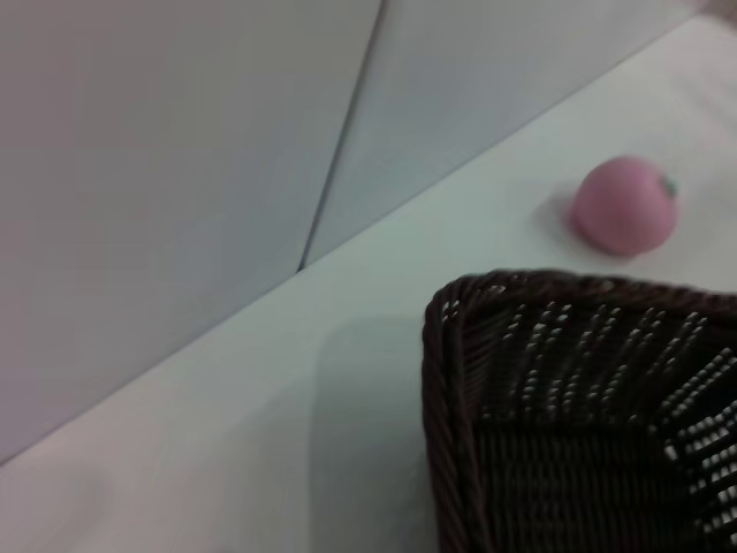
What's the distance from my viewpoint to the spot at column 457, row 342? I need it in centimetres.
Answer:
I'd say 28.2 cm.
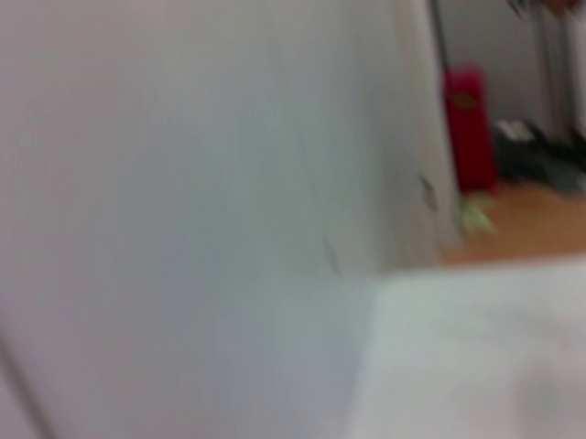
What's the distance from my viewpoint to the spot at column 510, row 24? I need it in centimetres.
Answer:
I'd say 219.3 cm.
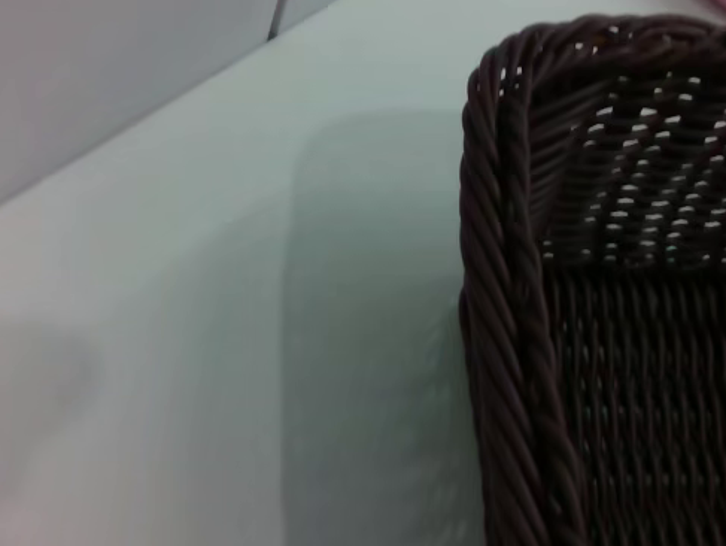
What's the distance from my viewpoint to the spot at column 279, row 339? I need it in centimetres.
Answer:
I'd say 28.4 cm.
